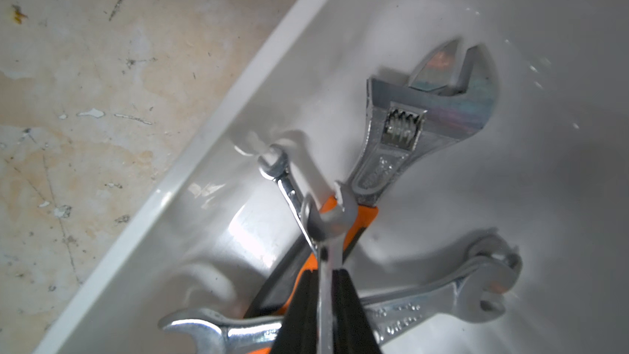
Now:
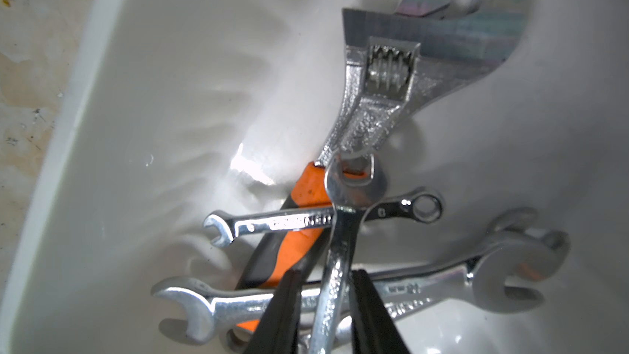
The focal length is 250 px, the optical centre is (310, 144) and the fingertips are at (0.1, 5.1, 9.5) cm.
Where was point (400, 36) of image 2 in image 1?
[412, 104]
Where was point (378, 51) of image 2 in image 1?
[395, 112]
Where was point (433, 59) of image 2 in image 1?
[434, 122]
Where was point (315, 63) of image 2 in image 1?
[338, 114]
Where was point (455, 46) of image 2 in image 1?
[449, 115]
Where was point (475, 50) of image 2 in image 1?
[462, 120]
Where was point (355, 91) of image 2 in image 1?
[375, 140]
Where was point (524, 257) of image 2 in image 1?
[494, 275]
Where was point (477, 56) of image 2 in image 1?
[463, 124]
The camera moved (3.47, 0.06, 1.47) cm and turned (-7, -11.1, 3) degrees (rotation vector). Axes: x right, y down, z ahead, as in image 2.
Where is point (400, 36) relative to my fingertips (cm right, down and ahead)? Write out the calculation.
Match in image 1: (412, 104)
Lens distortion: small
With the camera's turn undone = (412, 104) rotated by (7, 11.1, -3) degrees = (475, 58)
Parallax in x = 475 − 400 = 75 px
Pixels from centre = 475 − 310 = 165 px
Depth = (focal length × move right − pixels from centre × move ahead) ÷ parallax = (250 × 3.47 − 165 × 1.47) ÷ 75 = (867.5 − 242.55) ÷ 75 = 624.95 ÷ 75 = 8.3 cm
Right of the camera ≈ 3.0 cm
Down from the camera ≈ -3.3 cm
From the fingertips = (right, down, depth) − fingertips = (3.0, -3.3, 8.3) − (0.1, 5.1, 9.5) = (2.9, -8.4, -1.2) cm
Between the fingers? no
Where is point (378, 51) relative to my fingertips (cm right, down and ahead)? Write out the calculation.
Match in image 1: (395, 112)
Lens distortion: small
With the camera's turn undone = (395, 112) rotated by (7, 11.1, -3) degrees = (454, 69)
Parallax in x = 454 − 378 = 76 px
Pixels from centre = 454 − 310 = 144 px
Depth = (focal length × move right − pixels from centre × move ahead) ÷ parallax = (250 × 3.47 − 144 × 1.47) ÷ 76 = (867.5 − 211.68) ÷ 76 = 655.82 ÷ 76 = 8.6 cm
Right of the camera ≈ 2.4 cm
Down from the camera ≈ -3.0 cm
From the fingertips = (right, down, depth) − fingertips = (2.4, -3.0, 8.6) − (0.1, 5.1, 9.5) = (2.3, -8.1, -0.9) cm
Between the fingers? no
